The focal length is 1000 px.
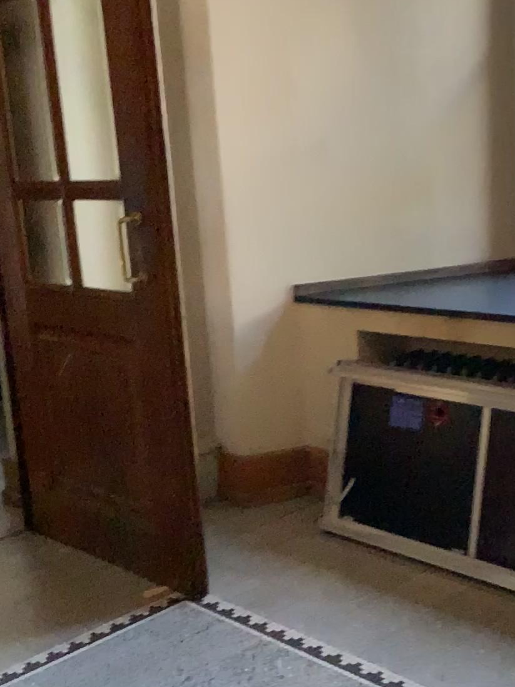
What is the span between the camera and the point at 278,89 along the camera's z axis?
411cm

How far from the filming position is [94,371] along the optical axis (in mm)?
3726

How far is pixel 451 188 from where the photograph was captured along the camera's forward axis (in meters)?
4.42

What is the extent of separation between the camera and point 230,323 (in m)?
4.27

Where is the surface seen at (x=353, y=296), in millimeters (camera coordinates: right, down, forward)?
(398, -198, 4155)

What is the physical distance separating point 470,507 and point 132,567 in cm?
126

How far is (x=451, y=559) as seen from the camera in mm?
3509

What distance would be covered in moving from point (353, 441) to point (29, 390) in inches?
52.4

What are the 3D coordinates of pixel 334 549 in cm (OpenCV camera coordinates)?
(29, 77, 373)

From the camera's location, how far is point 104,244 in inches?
153

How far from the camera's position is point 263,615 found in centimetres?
328

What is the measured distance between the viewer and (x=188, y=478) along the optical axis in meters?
3.43

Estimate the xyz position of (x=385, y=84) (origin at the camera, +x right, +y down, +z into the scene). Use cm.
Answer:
(55, -110, 424)

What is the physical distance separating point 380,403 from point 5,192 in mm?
1687

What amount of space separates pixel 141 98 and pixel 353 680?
74.4 inches

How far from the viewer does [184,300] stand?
14.2 feet
